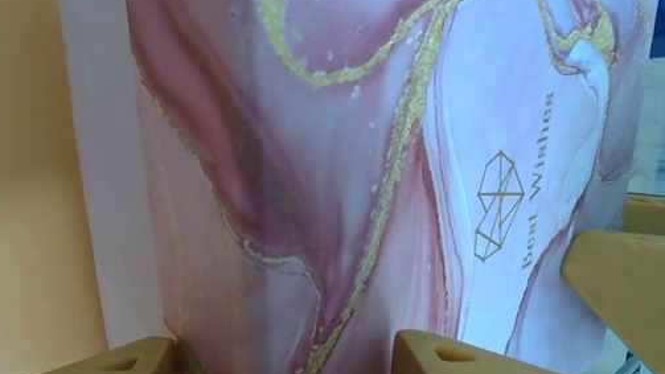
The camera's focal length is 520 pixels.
Along the gripper's axis, how far is the gift box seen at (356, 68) ahead of the jaws, in millimetres? Reply in plain English. -> That'd be 8 mm.
Quick one: is the gift box leftward of the tool tip? -> no
